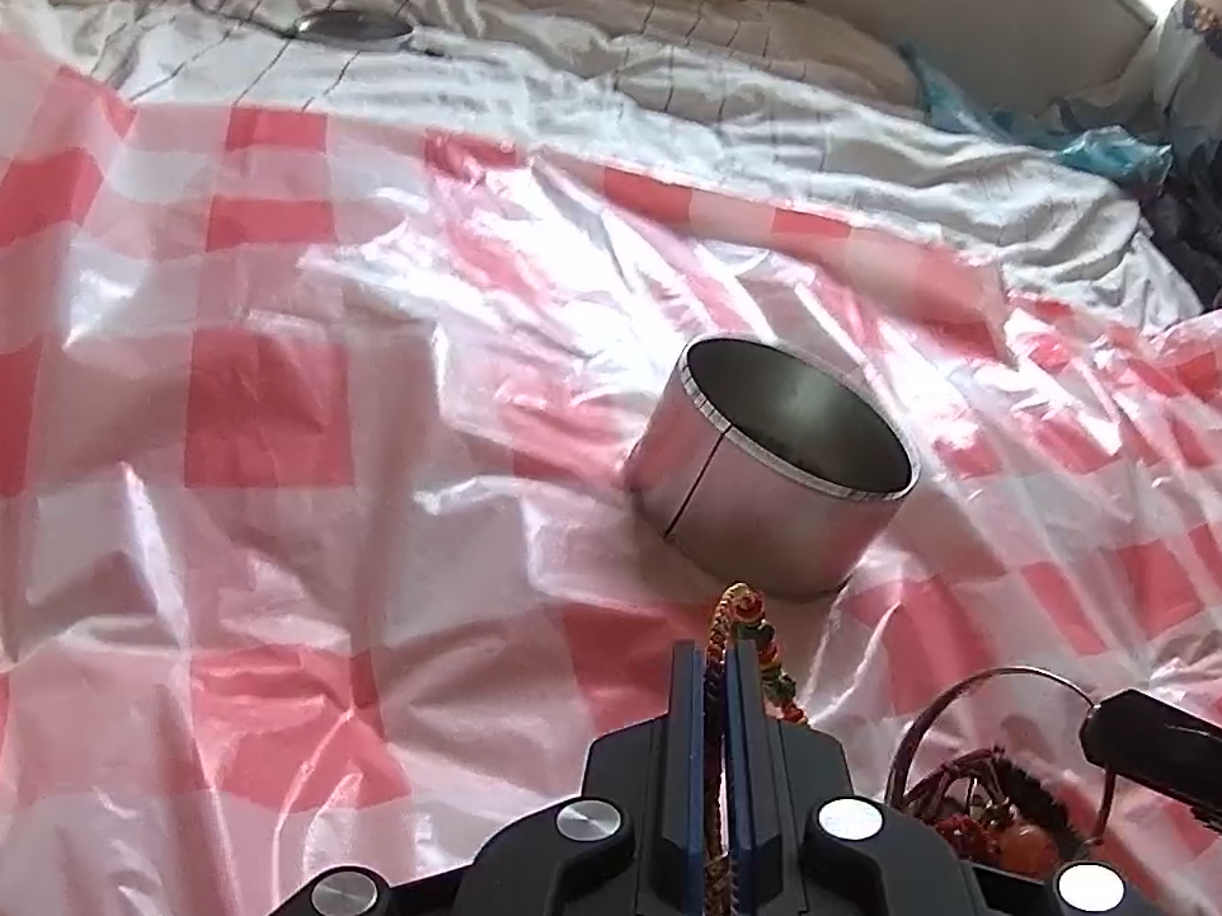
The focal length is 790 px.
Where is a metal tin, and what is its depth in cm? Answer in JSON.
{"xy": [765, 469], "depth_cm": 24.8}
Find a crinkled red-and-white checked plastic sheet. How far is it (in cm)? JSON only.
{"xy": [165, 538], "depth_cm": 18.5}
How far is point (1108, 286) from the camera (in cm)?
86.8
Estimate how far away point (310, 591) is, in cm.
20.3
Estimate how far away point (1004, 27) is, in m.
1.129
